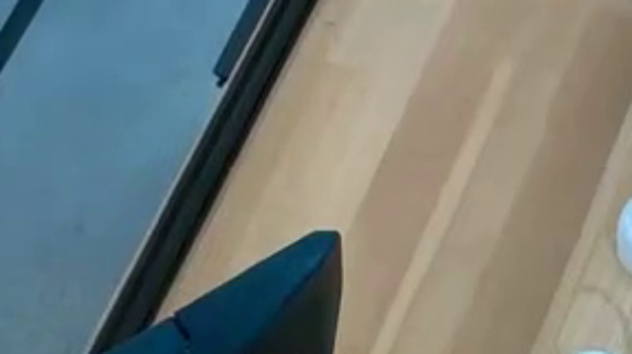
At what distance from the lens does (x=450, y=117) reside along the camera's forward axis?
464mm

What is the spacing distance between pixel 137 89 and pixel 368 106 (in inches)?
48.89

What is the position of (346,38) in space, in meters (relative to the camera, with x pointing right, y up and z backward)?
(0.023, 0.099, -0.511)

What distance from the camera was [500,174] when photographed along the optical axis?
1.443 ft

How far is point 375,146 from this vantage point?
1.569ft

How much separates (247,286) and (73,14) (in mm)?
1826

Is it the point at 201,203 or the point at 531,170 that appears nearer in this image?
the point at 531,170

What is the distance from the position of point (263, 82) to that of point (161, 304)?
16.4 centimetres

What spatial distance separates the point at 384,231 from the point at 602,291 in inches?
5.85

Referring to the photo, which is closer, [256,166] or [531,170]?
[531,170]

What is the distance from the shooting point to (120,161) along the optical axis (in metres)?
1.607

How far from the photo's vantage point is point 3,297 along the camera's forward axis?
1604 millimetres

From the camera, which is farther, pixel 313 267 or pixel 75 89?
pixel 75 89

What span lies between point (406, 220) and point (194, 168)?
14.8 cm

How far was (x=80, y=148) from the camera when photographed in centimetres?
165.5

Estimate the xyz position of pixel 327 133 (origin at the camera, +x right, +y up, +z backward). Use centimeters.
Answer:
(0.9, 3.0, -49.5)

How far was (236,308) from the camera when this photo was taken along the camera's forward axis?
0.081m

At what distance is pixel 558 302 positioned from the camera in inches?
14.28

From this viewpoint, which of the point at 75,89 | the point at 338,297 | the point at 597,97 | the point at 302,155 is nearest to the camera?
the point at 338,297

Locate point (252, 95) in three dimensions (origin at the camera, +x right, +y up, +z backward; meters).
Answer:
(-0.042, 0.057, -0.511)

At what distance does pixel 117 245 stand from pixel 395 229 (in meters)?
1.178

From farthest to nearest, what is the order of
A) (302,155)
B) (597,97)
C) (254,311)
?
(302,155) → (597,97) → (254,311)

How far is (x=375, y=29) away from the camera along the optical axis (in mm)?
504
